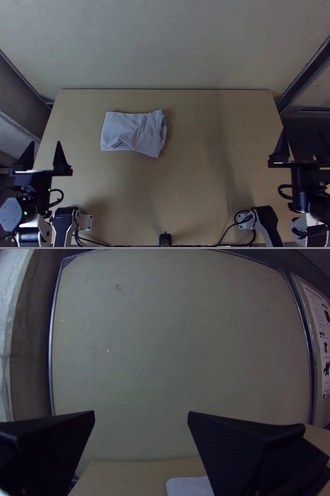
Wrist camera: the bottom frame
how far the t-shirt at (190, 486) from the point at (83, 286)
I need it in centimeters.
I'd say 90.1cm.
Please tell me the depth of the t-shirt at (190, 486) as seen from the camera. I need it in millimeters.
Maybe 359mm.
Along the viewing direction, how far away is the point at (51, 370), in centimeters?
Somewhere near 56.9cm.
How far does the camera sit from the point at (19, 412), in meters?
Roughly 0.380m from the viewpoint.
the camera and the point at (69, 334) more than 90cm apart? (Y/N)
N
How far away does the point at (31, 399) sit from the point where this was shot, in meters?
The point at (31, 399) sits about 0.464m away.
